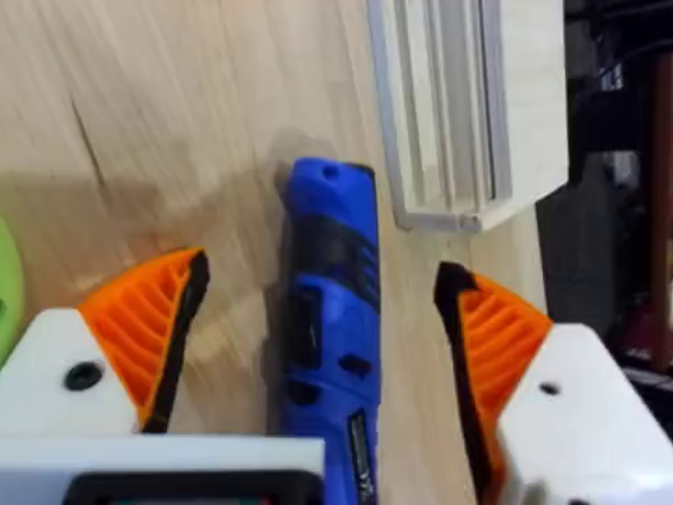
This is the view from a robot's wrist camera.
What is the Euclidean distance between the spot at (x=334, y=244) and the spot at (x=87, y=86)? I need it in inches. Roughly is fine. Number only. 4
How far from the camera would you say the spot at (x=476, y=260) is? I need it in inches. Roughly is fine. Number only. 14
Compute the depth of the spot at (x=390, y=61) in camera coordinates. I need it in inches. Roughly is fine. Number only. 10
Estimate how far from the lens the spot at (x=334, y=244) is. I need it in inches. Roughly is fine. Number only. 9
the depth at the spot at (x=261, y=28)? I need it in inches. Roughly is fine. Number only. 9
